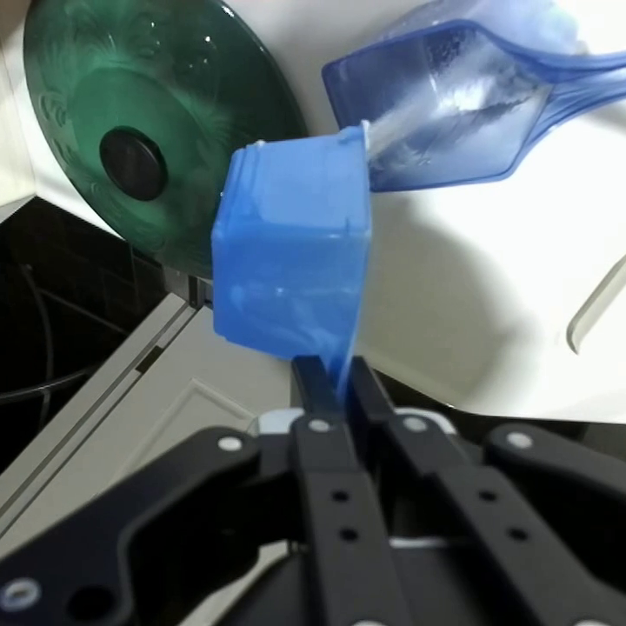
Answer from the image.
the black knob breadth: 2.1 inches
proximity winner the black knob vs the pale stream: The pale stream
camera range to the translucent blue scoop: 6.2 inches
